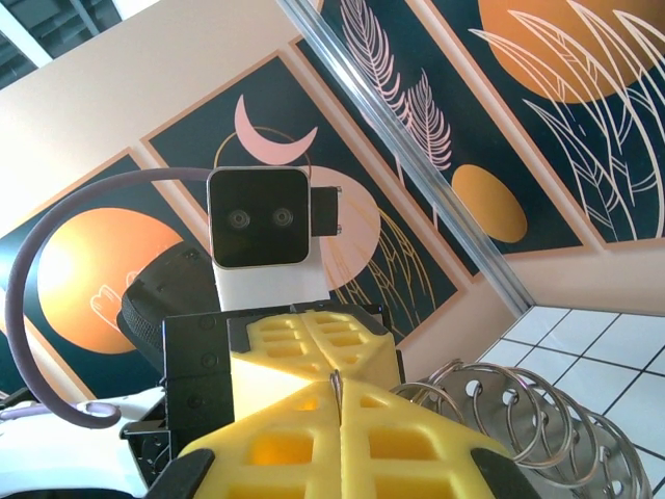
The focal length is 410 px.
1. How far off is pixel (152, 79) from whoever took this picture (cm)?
76.3 cm
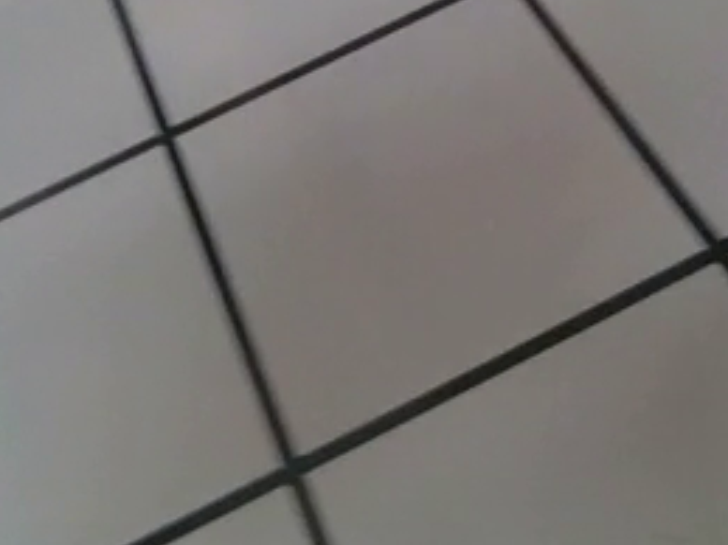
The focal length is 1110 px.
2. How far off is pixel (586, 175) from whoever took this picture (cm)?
25.1 cm
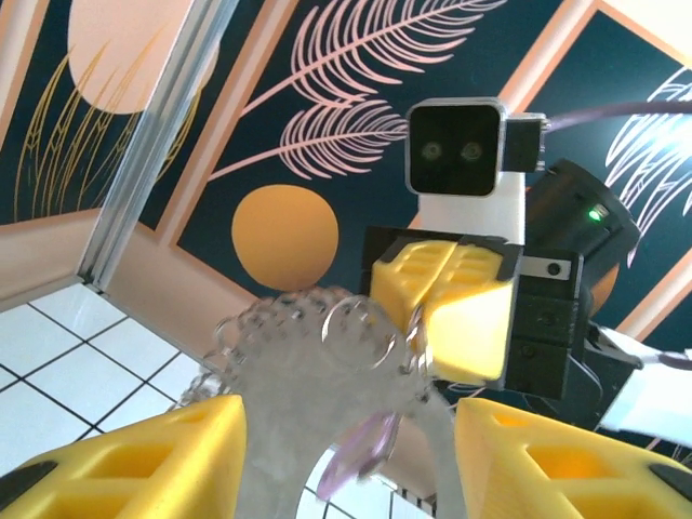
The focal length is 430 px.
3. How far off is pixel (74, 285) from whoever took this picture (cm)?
66.5 cm
